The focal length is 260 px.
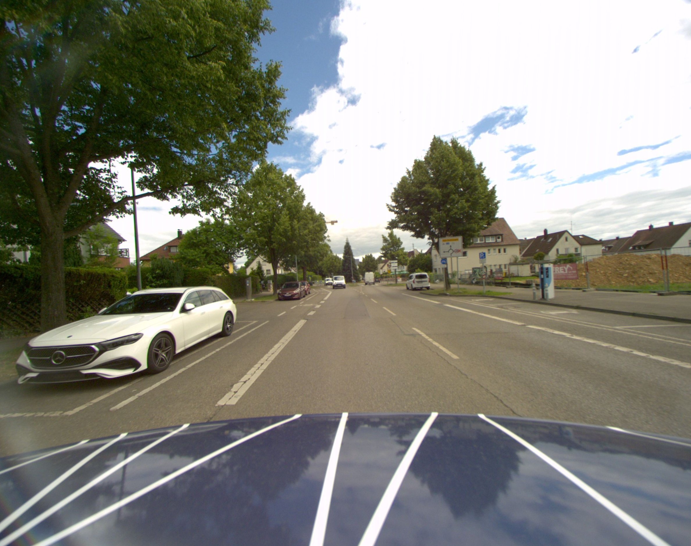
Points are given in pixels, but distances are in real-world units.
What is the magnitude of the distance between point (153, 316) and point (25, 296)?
219 inches

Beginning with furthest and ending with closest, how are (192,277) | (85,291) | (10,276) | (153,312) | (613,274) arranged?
1. (613,274)
2. (192,277)
3. (85,291)
4. (10,276)
5. (153,312)

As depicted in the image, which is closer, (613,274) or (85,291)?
(85,291)

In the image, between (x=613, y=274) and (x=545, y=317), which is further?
(x=613, y=274)

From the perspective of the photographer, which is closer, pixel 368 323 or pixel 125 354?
pixel 125 354

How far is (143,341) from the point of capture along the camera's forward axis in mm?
4366

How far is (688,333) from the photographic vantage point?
6187 millimetres

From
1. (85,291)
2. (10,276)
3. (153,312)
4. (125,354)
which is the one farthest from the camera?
(85,291)

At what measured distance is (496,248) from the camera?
172ft

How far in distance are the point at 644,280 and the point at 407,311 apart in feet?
85.1

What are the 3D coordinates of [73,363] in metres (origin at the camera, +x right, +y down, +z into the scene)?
(-3.97, 1.32, 3.83)

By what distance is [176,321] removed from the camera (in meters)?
5.33

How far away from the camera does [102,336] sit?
14.0 feet

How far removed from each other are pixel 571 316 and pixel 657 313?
2.16 metres

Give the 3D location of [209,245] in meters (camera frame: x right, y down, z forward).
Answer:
(-10.88, -2.20, 21.18)

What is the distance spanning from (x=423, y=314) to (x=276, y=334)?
617cm

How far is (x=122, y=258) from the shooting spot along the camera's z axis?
26.9 meters

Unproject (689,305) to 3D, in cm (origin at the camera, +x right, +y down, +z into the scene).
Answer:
(1164, 110, 893)

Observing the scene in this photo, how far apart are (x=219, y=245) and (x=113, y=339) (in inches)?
724

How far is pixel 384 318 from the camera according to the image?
407 inches

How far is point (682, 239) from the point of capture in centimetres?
5076

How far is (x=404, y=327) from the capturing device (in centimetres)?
843

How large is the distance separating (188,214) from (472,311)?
1147 cm
